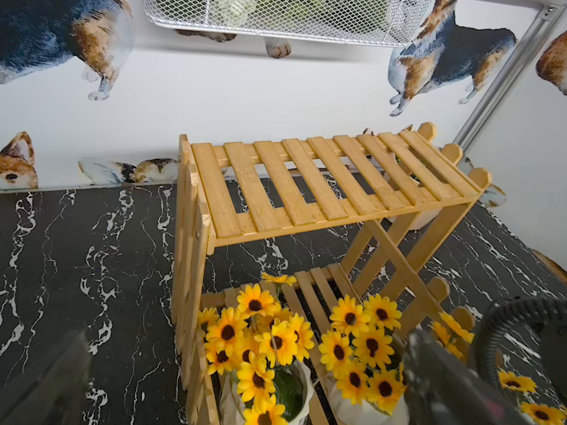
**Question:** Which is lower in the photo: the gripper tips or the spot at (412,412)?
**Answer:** The spot at (412,412).

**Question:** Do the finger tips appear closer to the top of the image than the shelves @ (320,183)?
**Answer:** No.

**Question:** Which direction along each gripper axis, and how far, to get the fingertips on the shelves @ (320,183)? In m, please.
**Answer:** 0.063 meters to the right / 0.052 meters down / 0.183 meters forward.

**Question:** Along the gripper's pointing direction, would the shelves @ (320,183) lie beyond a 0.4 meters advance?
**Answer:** No.

